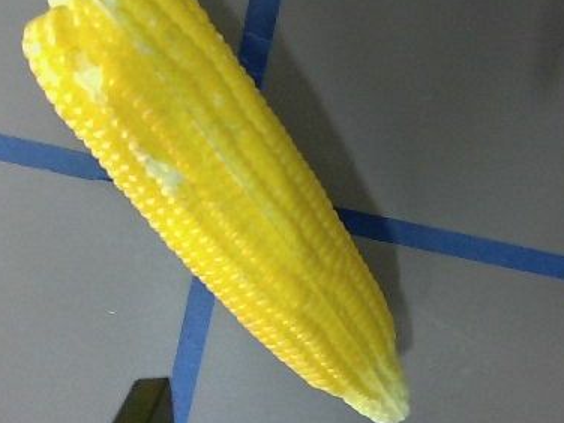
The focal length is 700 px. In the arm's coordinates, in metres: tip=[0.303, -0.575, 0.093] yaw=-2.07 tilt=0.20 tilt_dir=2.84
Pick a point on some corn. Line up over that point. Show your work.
Corn: at (129, 59)
Going straight down, the gripper lands at: (354, 246)
Error right in the picture ≈ -0.061 m
Error up in the picture ≈ 0.068 m
Picture right, in the arm's axes = (cos(yaw), sin(yaw)) = (cos(-2.07), sin(-2.07)) = (-0.479, -0.878)
Picture up, in the arm's axes = (-sin(yaw), cos(yaw)) = (0.878, -0.479)
Move = error right · picture right + error up · picture up = -0.061 · (-0.479, -0.878) + 0.068 · (0.878, -0.479) = (0.089, 0.021) m
Target = tip + move = (0.303, -0.575) + (0.089, 0.021) = (0.392, -0.554) m
Length of the move = √(0.089² + 0.021²) = 0.091 m
Already lined up (within 0.02 m)? 0.091 ≥ 0.02, so no
